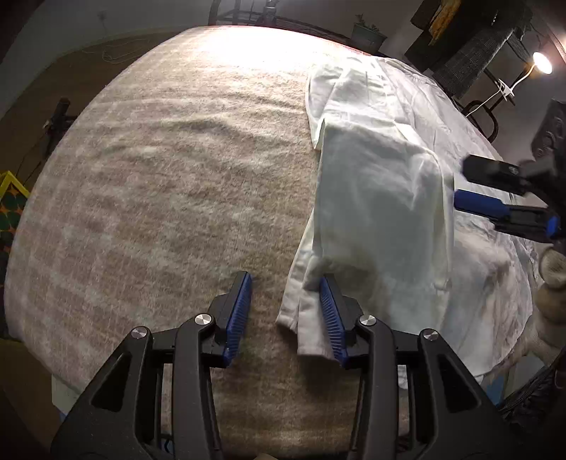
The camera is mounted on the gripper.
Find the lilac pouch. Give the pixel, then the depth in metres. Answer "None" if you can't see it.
None
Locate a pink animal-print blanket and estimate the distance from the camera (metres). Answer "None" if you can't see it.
None
Point to a white garment, then give the depth in metres. Answer "None" if you can't see it.
column 382, row 184, 0.123 metres
